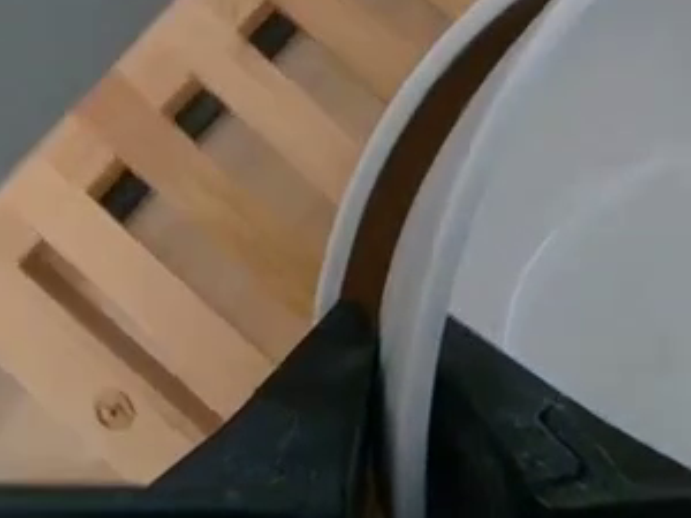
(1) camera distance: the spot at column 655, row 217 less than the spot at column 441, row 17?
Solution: Yes.
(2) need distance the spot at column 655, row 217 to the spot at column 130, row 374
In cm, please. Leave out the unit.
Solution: 12.1
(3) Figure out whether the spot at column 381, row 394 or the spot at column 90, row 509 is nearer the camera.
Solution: spot at column 90, row 509
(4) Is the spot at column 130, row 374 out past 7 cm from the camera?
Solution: Yes.
